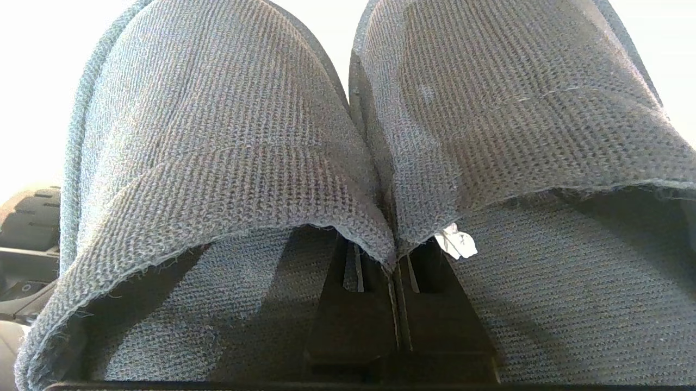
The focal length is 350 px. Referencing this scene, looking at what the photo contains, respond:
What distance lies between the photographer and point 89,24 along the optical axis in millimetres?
381

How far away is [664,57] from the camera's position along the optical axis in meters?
0.376

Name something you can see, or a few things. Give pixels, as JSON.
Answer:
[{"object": "slippers", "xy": [217, 136]}, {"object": "small white tag", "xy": [455, 243]}]
